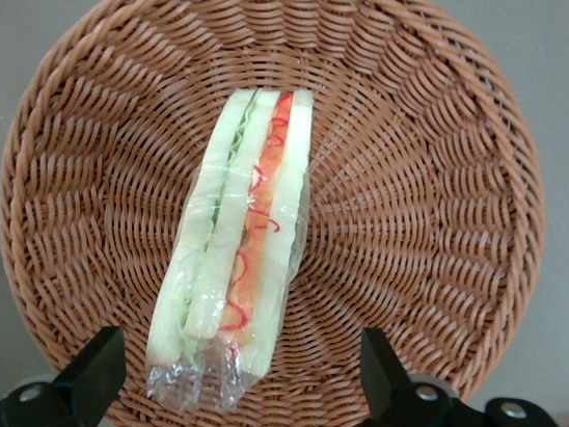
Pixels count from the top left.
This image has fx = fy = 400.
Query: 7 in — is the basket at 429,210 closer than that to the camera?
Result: no
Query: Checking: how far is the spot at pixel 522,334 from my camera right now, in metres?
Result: ~0.287 m
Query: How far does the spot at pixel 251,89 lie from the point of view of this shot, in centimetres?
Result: ~22.4 cm
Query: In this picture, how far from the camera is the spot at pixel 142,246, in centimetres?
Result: ~26.3 cm
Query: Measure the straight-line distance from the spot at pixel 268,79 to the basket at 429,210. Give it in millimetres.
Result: ~128 mm
